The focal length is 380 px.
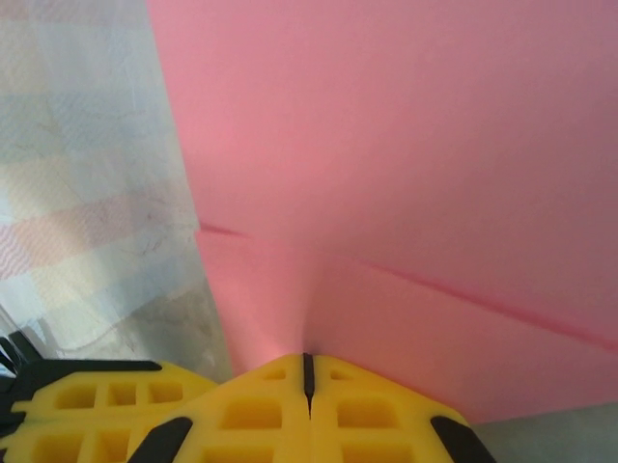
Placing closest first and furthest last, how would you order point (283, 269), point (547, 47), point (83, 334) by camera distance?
point (547, 47) → point (283, 269) → point (83, 334)

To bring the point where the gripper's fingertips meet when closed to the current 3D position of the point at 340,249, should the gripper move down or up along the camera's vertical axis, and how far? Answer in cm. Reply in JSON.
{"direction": "up", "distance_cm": 3.2}

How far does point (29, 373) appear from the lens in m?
0.112

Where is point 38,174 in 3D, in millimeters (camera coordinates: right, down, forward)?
(-127, -28, 180)

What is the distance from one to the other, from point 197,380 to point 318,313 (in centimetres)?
6.1

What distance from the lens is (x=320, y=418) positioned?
62 mm

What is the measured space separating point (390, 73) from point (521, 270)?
1.39 inches

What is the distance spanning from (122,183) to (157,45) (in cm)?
5.3

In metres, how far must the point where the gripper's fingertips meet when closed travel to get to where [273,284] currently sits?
0.024

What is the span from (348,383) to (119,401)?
3.16 inches

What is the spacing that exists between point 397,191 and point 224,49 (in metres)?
0.046

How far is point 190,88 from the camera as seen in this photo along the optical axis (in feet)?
0.288

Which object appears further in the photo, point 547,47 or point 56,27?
point 56,27

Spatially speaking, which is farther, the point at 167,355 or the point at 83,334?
the point at 83,334

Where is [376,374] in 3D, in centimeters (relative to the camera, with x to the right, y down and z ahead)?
(1.5, 2.9, 7.8)

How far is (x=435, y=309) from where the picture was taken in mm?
67

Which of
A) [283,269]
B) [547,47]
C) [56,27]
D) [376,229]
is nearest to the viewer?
[547,47]

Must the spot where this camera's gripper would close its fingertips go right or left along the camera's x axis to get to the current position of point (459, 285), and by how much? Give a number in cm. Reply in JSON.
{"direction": "right", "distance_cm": 2.4}

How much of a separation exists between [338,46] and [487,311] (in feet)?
0.161

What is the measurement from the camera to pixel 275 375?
0.259 ft

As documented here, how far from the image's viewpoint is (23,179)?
0.198 metres

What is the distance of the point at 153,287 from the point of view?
14.0cm

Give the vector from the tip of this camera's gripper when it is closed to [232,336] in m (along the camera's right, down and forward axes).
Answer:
(-0.023, -0.004, 0.022)

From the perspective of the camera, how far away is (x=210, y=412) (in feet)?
0.210

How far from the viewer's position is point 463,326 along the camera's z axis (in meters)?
0.064

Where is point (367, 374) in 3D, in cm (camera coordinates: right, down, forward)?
(1.3, 2.9, 7.7)

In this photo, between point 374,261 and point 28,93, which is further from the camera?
point 28,93
